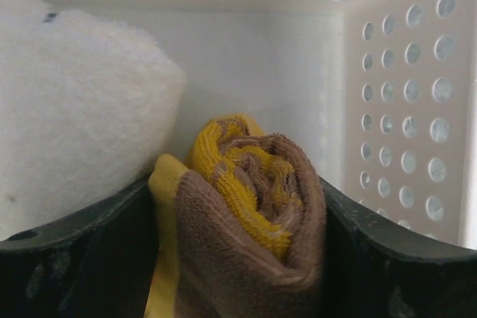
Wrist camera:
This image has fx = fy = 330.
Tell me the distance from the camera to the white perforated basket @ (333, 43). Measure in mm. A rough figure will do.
176

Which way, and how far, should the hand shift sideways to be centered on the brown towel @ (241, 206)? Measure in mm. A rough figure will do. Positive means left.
-4

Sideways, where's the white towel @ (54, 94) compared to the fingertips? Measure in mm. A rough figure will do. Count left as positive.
+51

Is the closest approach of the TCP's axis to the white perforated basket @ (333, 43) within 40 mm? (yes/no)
no

